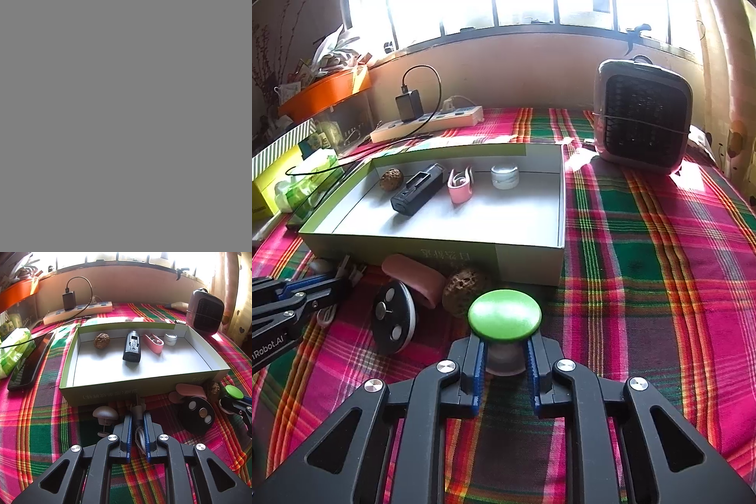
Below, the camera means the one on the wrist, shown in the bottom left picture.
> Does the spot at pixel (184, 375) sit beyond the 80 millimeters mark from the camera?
yes
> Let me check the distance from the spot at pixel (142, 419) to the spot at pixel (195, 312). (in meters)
0.310
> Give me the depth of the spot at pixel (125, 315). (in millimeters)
347
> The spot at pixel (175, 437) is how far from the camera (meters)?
0.111
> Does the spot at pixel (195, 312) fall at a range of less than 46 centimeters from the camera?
yes
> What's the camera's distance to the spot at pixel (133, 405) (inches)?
5.2
